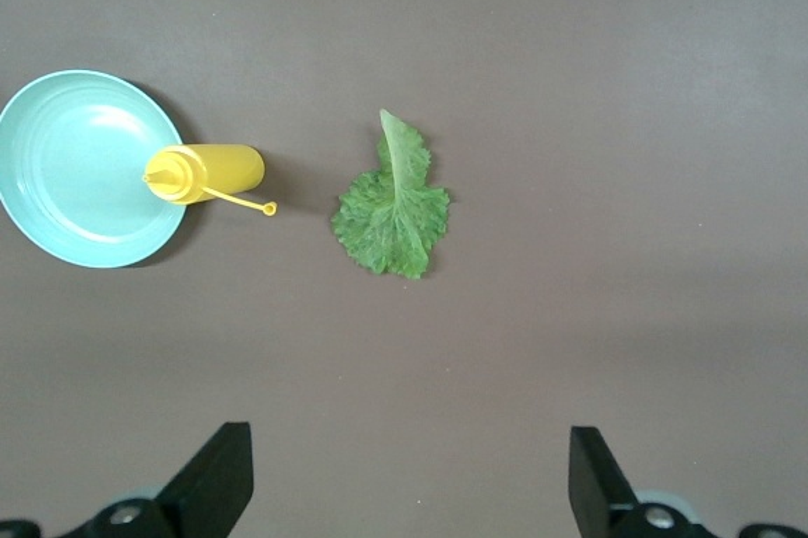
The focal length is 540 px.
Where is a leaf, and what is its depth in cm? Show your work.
Position in the image: (389, 219)
Edge pixels: (367, 268), (424, 147)
Size in the image = sqrt((424 - 367)**2 + (268 - 147)**2) = 134 px
Actual size ~ 14.2 cm
Depth = focal length * actual size / size in the image = 540 * 14.2 / 134 = 57.2 cm
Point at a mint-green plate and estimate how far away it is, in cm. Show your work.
Position in the image: (81, 133)
Edge pixels: (92, 72), (92, 266)
Size in the image = 266 - 72 = 194 px
Actual size ~ 19.8 cm
Depth = focal length * actual size / size in the image = 540 * 19.8 / 194 = 55.1 cm
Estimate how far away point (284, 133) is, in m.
0.56
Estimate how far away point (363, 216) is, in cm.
56.7
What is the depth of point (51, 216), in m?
0.57
